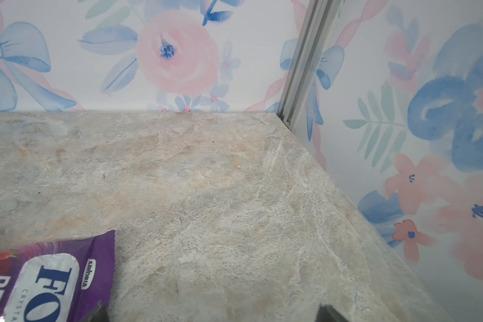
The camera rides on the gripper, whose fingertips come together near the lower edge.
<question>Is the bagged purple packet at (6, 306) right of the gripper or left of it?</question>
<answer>Left</answer>
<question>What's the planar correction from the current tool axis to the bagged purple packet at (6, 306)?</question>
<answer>12.3 cm to the left, then 2.8 cm down</answer>
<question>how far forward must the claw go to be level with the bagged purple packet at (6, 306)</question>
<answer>2.8 cm</answer>
